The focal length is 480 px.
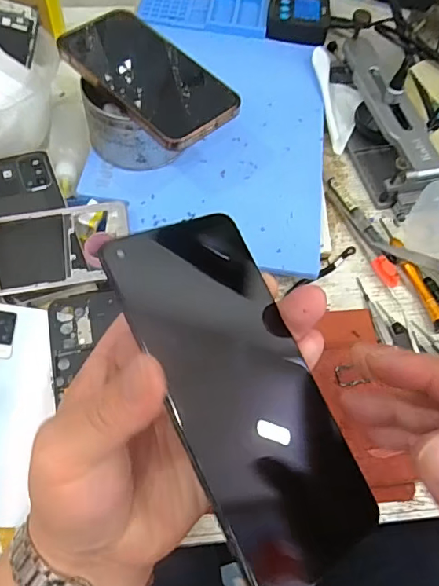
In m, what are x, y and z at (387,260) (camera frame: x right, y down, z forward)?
(0.150, -0.029, 0.436)

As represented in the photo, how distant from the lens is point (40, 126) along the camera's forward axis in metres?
0.46

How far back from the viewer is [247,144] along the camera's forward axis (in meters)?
0.47

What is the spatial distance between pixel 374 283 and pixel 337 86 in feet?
0.83

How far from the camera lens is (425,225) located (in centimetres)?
44.7

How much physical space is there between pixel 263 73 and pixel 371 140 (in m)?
0.14

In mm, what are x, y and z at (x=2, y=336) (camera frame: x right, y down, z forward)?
(-164, 33, 356)

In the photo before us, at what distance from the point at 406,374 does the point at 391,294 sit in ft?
0.80

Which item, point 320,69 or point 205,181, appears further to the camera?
point 320,69

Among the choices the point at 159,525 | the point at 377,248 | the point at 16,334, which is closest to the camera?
the point at 159,525

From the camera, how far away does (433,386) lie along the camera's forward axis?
19.1cm

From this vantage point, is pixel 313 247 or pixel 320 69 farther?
pixel 320 69

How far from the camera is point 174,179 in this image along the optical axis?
17.50 inches

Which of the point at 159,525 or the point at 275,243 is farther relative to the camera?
the point at 275,243

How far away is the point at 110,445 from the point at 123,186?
0.30 m

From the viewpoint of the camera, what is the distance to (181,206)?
16.86 inches

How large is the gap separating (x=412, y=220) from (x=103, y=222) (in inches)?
10.92

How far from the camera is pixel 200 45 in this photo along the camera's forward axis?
548 millimetres

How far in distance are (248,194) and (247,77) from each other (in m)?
0.17

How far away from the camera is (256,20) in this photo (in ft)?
1.88

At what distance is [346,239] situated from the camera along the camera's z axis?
1.492 feet

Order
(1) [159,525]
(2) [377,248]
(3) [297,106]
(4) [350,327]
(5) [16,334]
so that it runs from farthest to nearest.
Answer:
(3) [297,106] → (2) [377,248] → (4) [350,327] → (5) [16,334] → (1) [159,525]

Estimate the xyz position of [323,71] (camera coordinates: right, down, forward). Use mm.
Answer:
(111, -238, 523)
